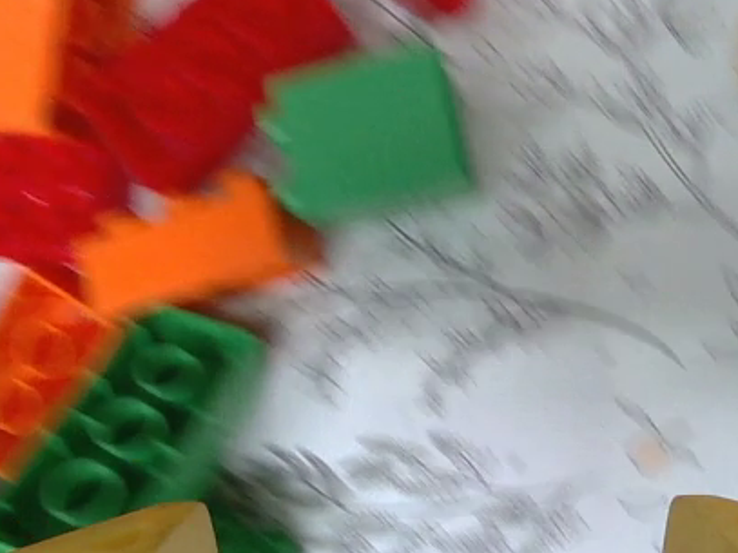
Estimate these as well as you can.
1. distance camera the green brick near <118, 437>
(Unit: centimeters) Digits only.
16.1
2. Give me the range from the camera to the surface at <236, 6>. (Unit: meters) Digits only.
0.172
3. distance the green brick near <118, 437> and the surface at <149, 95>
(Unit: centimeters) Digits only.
8.2
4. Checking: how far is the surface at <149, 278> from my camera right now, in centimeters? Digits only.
16.5
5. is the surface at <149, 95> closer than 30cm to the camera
Yes.
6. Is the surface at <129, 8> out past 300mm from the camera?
No.
